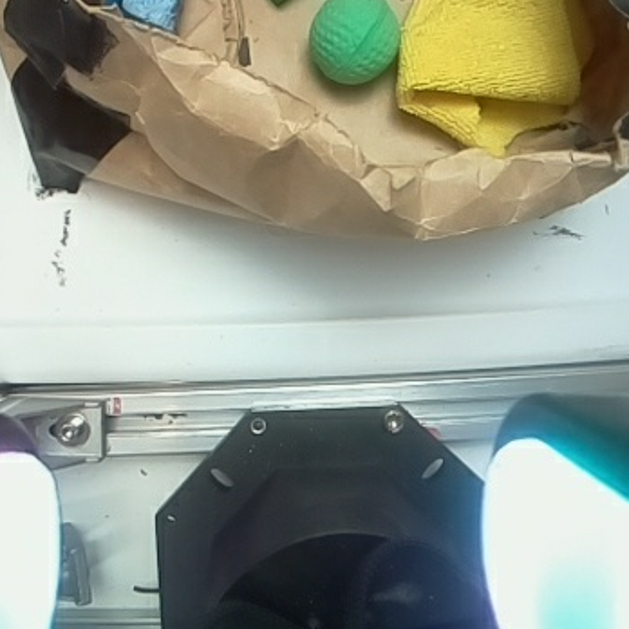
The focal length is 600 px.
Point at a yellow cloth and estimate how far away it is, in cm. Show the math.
Pixel: (494, 42)
Endpoints: (398, 75), (581, 8)
Size in the image = sqrt((581 - 398)^2 + (75 - 8)^2) = 195 px
Actual size: about 8.5 cm
Distance = focal length * actual size / size in the image = 600 * 8.5 / 195 = 26.2 cm
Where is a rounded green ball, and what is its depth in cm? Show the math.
Pixel: (355, 37)
Endpoints: (309, 37), (400, 37)
Size in the image = 400 - 309 = 91 px
Actual size: about 4.0 cm
Distance = focal length * actual size / size in the image = 600 * 4.0 / 91 = 26.4 cm
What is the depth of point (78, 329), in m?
0.283
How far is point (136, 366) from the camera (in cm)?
28.1
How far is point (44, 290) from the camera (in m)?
0.285
